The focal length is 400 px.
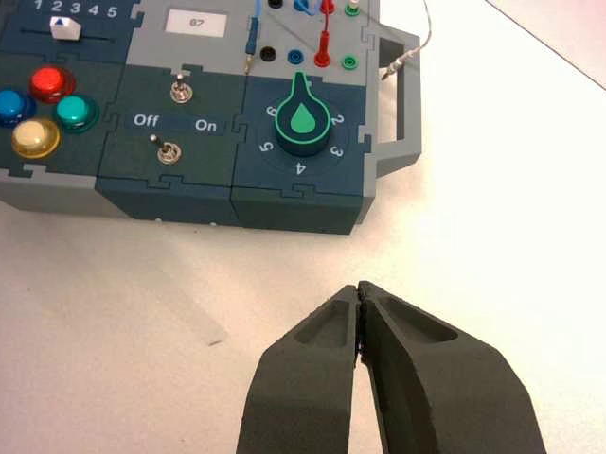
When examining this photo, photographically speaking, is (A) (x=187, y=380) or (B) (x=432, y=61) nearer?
(A) (x=187, y=380)

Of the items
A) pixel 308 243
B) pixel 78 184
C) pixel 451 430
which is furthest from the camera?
pixel 308 243

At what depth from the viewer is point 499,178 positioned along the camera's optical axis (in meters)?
0.41

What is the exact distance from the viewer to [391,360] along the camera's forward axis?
0.10 metres

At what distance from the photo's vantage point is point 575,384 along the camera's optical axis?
0.34 meters

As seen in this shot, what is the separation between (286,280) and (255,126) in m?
0.14

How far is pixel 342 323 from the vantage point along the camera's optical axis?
101 mm

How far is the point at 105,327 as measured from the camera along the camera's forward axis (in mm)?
368

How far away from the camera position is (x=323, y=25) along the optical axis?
35.8 cm

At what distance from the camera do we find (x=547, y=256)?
38.0cm

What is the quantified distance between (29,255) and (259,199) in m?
0.23

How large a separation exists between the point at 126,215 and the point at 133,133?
8.7cm

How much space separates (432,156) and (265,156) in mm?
189

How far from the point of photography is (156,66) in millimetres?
345

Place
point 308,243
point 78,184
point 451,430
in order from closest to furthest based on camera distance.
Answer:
point 451,430
point 78,184
point 308,243

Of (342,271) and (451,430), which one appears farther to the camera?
(342,271)

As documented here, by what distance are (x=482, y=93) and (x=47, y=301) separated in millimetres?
484

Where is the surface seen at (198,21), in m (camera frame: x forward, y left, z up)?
(0.358, 0.091, 0.181)

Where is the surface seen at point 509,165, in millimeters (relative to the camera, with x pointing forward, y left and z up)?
(410, -220, 66)

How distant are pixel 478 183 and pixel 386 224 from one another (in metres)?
0.11

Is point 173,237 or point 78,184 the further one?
point 173,237

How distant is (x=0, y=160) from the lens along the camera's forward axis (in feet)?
1.05

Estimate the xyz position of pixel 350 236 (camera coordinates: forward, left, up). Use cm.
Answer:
(38.9, -4.7, -1.0)
